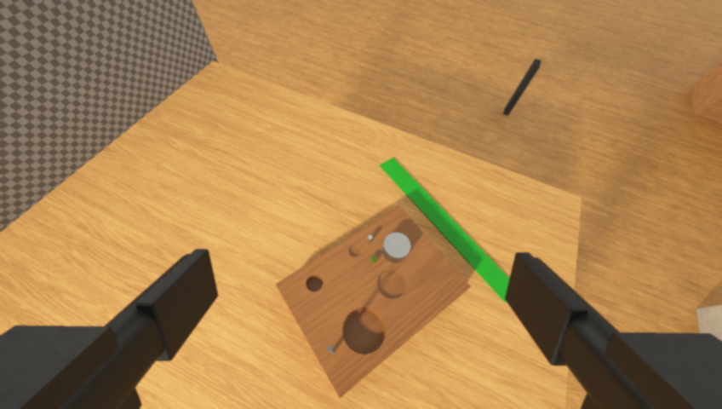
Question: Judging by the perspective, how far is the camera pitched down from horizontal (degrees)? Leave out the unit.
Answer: 60

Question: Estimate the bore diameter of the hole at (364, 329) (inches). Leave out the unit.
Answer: 2

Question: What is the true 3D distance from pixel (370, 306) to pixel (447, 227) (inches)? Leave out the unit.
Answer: 7

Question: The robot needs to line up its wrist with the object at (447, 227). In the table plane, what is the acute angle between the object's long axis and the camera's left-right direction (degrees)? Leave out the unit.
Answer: 54

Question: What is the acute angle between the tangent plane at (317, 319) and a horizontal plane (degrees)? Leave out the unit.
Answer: 0

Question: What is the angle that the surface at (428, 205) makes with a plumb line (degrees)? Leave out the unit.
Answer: 90

